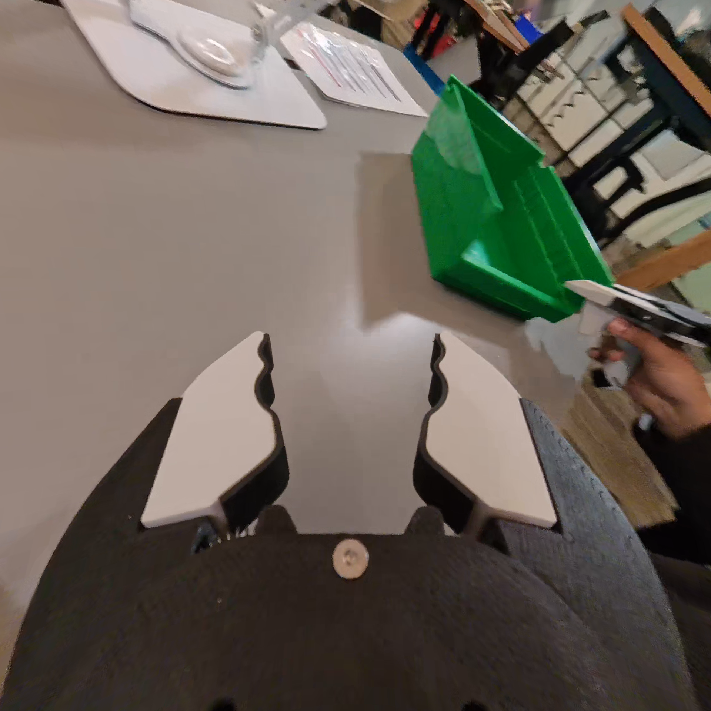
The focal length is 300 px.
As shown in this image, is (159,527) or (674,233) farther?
(674,233)

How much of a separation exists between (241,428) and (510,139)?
0.591m

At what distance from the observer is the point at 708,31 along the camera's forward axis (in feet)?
3.554

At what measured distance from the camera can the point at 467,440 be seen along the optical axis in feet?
0.248

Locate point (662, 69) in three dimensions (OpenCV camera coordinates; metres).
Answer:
(1.175, -1.096, 1.141)

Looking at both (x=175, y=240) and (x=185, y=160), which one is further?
(x=185, y=160)

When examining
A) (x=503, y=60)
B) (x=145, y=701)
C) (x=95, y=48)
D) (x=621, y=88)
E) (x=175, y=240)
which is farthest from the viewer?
(x=503, y=60)

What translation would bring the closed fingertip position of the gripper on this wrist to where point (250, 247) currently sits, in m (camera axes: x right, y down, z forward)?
(-0.084, -0.078, 0.098)

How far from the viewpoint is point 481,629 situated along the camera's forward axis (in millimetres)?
43

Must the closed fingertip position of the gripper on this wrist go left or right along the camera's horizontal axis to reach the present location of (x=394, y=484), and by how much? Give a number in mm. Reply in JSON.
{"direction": "right", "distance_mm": 29}

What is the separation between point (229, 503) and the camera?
0.062 meters

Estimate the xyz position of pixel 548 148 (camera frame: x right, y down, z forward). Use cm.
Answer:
(296.1, -317.7, 458.2)

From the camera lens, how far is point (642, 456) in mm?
2030

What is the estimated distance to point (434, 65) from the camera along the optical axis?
2.599 meters

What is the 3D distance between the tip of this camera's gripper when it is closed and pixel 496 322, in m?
0.306

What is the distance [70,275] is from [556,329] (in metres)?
0.568

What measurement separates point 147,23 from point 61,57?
10.3 cm

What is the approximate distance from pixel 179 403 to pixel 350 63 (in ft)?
2.182

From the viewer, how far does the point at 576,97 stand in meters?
4.059

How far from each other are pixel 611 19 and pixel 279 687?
6.538 m

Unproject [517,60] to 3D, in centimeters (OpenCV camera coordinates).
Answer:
(142.2, -258.5, 261.8)

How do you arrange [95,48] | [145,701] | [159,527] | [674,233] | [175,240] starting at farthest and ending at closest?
1. [674,233]
2. [95,48]
3. [175,240]
4. [159,527]
5. [145,701]

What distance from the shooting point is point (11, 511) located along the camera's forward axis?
0.405 ft

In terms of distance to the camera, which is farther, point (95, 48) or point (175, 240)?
point (95, 48)

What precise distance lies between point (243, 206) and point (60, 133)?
119 millimetres

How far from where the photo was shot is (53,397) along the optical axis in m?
0.145

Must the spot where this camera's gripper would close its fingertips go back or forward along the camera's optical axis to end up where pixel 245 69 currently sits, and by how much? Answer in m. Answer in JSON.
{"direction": "forward", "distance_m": 0.183}
